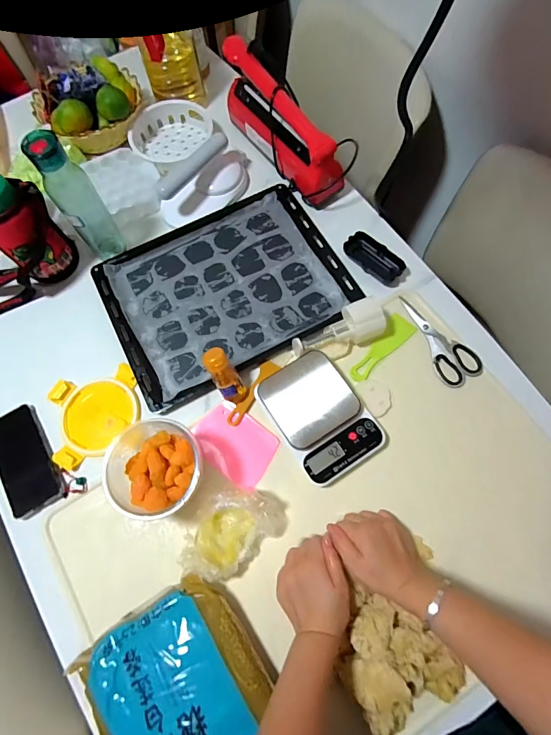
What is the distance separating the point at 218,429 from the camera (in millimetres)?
608

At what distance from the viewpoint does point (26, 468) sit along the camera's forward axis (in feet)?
1.969

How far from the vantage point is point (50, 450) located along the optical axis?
607 millimetres

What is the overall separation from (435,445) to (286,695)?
374 millimetres

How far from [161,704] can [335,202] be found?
2.643 feet

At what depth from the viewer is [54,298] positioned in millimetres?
716

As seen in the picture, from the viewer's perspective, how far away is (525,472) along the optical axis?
0.568 meters

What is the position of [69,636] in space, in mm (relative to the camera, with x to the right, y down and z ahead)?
(-272, 355, 519)

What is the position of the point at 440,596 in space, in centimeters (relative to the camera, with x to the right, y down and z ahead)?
(18.0, 24.9, 42.8)

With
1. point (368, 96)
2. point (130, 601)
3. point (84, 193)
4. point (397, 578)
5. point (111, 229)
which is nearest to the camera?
point (397, 578)

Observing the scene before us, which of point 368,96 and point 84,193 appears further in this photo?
point 368,96

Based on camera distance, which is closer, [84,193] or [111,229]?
[84,193]

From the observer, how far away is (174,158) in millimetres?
808

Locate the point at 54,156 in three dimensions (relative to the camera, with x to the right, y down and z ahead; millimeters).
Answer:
(-304, -290, 542)

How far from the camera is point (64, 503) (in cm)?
57.7

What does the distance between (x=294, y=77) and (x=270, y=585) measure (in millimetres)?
1067

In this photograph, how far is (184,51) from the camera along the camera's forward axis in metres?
0.783

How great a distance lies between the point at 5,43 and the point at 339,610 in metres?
1.527

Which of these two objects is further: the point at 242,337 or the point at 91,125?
the point at 91,125

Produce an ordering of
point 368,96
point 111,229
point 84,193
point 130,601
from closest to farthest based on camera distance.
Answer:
point 130,601 → point 84,193 → point 111,229 → point 368,96

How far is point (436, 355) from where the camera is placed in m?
0.632

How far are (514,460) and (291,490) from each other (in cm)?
33.0

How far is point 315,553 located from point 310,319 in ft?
1.181
